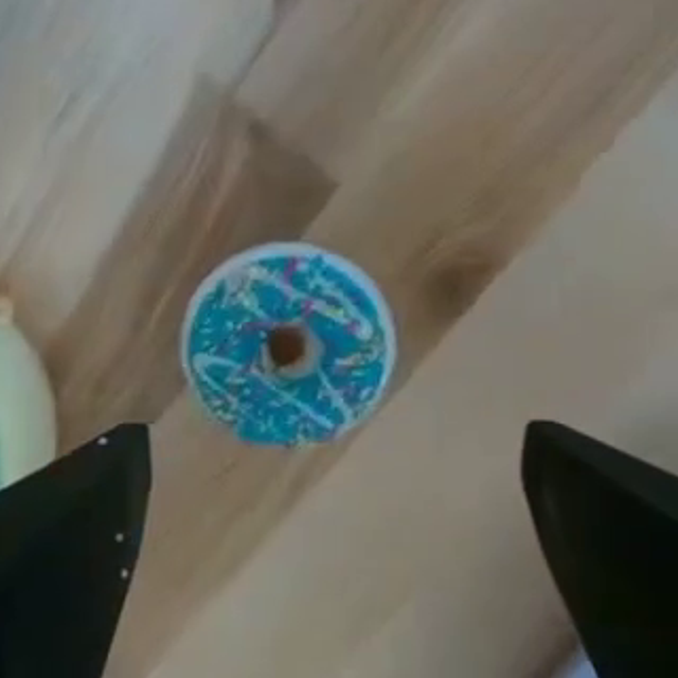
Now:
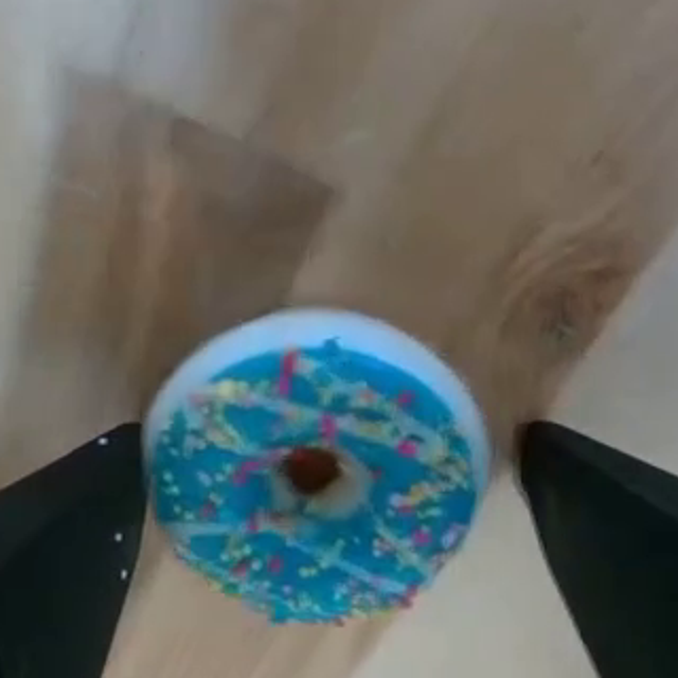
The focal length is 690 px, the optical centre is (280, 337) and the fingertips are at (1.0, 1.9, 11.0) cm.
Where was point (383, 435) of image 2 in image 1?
[339, 316]
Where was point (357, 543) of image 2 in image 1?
[307, 390]
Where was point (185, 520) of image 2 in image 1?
[209, 352]
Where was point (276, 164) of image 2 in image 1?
[305, 160]
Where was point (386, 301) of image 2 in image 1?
[354, 254]
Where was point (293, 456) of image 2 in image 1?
[277, 335]
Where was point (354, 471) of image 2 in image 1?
[313, 347]
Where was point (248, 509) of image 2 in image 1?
[247, 357]
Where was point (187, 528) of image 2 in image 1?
[209, 358]
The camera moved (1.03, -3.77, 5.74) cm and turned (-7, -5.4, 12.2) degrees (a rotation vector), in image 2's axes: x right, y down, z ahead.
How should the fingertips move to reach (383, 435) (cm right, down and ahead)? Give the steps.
Same point in image 1: (339, 316)
Lens distortion: small
Without the rotation = (339, 316) rotated by (7, 5.4, -12.2) degrees = (391, 211)
Parallax in y = 211 - 435 = -224 px
Pixels from centre = 211 - 337 = -126 px
Depth = (focal length · move down - pixels from centre · move ahead) / parallax = (690 · (-3.77) - (-126) · 5.74) / (-224) = (-2601.3 - (-723.24)) / (-224) = -1878.06 / (-224) = 8.4 cm
Right of the camera = (x - centre x) · depth / focal length = (383 - 280) · 8.4 / 690 = 1.3 cm
Down from the camera = (y - centre y) · depth / focal length = (435 - 337) · 8.4 / 690 = 1.2 cm
From the fingertips = (right, down, depth) - fingertips = (1.3, 1.2, 8.4) - (1.0, 1.9, 11.0) = (0.3, -0.7, -2.6) cm
Is that point where the fingertips would close? maybe
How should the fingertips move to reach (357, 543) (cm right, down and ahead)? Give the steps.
Same point in image 1: (307, 390)
Lens distortion: small
Without the rotation = (307, 390) rotated by (7, 5.4, -12.2) degrees = (374, 292)
Parallax in y = 292 - 543 = -251 px
Pixels from centre = 292 - 337 = -45 px
Depth = (focal length · move down - pixels from centre · move ahead) / parallax = (690 · (-3.77) - (-45) · 5.74) / (-251) = (-2601.3 - (-258.3)) / (-251) = -2343 / (-251) = 9.3 cm
Right of the camera = (x - centre x) · depth / focal length = (357 - 280) · 9.3 / 690 = 1.0 cm
Down from the camera = (y - centre y) · depth / focal length = (543 - 337) · 9.3 / 690 = 2.8 cm
From the fingertips = (right, down, depth) - fingertips = (1.0, 2.8, 9.3) - (1.0, 1.9, 11.0) = (0.0, 0.9, -1.7) cm
Is that point where the fingertips would close? yes
